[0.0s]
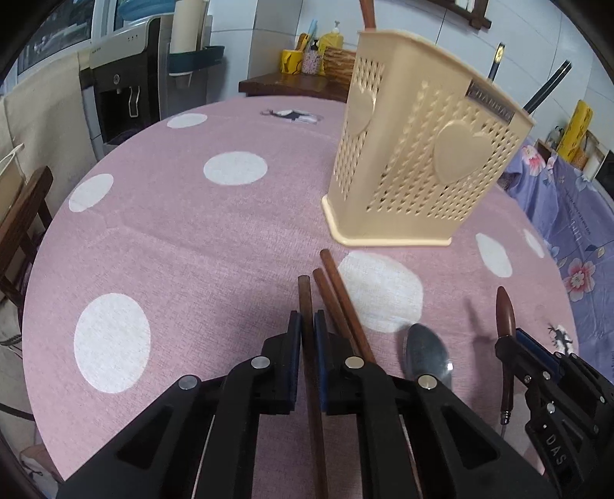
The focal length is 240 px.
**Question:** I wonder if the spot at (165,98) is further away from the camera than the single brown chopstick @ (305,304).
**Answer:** Yes.

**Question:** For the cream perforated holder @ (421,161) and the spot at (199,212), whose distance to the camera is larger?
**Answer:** The spot at (199,212).

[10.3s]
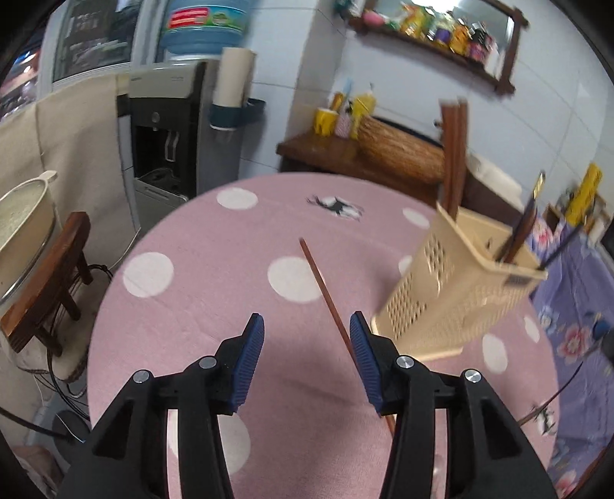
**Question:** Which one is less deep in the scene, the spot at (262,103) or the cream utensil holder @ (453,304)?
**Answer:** The cream utensil holder @ (453,304).

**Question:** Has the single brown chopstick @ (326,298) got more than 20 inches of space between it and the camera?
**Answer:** No.

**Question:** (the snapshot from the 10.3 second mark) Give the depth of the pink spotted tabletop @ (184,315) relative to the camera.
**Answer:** 8.3 inches.

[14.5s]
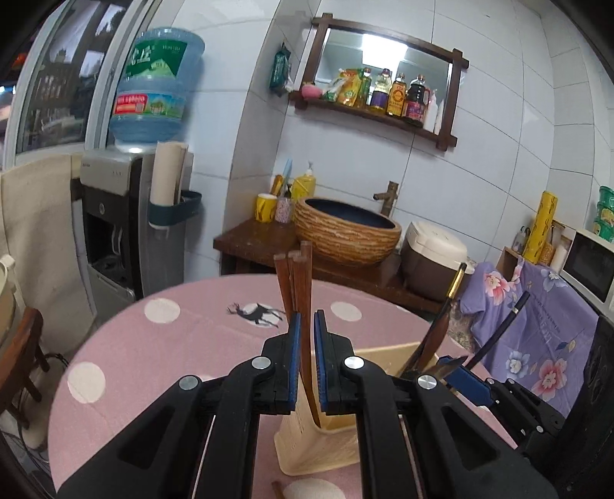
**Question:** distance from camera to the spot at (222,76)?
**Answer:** 22.1 inches.

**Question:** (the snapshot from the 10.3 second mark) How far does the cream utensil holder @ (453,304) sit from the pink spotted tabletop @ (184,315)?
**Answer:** 9.4 inches.

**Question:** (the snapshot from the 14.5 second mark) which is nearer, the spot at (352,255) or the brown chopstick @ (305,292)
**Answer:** The brown chopstick @ (305,292).

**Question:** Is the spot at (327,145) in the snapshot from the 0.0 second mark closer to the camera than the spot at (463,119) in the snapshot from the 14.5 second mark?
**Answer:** Yes.

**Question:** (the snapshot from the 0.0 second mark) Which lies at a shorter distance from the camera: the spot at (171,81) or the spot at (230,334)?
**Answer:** The spot at (230,334).

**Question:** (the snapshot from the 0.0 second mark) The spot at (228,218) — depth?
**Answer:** 7.1 inches.

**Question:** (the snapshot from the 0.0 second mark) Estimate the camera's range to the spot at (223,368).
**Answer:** 4.4 inches.

